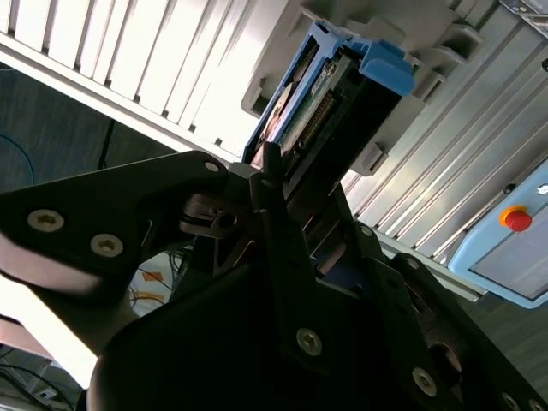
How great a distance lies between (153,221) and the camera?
96 millimetres

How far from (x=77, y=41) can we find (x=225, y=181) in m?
0.417

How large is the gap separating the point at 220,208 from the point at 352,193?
0.421m

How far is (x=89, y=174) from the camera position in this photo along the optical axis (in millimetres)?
85

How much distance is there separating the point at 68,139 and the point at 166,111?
1.133m

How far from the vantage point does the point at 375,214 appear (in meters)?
0.525

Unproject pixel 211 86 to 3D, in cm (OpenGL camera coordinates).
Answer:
(-8.0, 14.9, -43.2)

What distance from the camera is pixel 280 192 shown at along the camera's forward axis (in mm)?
116

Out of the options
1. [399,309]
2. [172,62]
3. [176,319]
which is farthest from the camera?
[172,62]

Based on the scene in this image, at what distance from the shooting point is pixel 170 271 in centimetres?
151.7

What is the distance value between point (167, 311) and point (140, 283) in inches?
64.96

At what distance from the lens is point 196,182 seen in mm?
102

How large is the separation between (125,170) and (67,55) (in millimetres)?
428

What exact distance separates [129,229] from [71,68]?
1.479ft

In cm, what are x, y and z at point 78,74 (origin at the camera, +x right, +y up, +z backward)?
(-24.8, 16.5, -42.7)

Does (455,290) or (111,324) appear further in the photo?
(455,290)

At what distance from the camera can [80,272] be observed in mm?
65

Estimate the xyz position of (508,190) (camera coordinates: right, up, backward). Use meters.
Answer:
(0.328, 0.018, -0.469)

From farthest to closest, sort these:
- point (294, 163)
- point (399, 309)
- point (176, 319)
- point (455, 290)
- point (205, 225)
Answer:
point (455, 290), point (294, 163), point (205, 225), point (399, 309), point (176, 319)

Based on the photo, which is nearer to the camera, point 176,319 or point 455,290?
point 176,319

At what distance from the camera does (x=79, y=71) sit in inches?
16.89

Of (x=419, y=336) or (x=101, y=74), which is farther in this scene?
(x=101, y=74)

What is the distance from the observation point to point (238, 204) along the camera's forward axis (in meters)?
0.110
